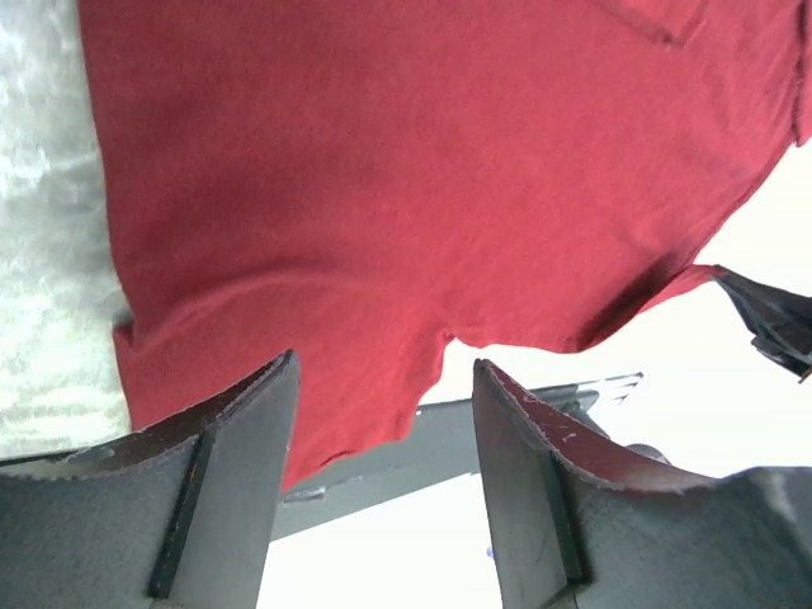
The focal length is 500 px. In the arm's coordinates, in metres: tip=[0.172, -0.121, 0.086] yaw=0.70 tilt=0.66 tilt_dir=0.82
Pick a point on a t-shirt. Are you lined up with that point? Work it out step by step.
T-shirt: at (357, 184)
Spot straight below the gripper: (270, 238)
Error right in the image ≈ 0.041 m
Error up in the image ≈ 0.008 m
Image right, in the arm's axes = (cos(yaw), sin(yaw)) = (cos(0.70), sin(0.70)) = (0.765, 0.644)
Image up, in the arm's axes = (-sin(yaw), cos(yaw)) = (-0.644, 0.765)
Move = error right × image right + error up × image up = 0.041 × (0.765, 0.644) + 0.008 × (-0.644, 0.765) = (0.026, 0.033) m
New position = tip + move = (0.172, -0.121) + (0.026, 0.033) = (0.198, -0.088) m
Distance to move = √(0.026² + 0.033²) = 0.042 m
Lined up (within 0.02 m)? 0.042 ≥ 0.02, so no
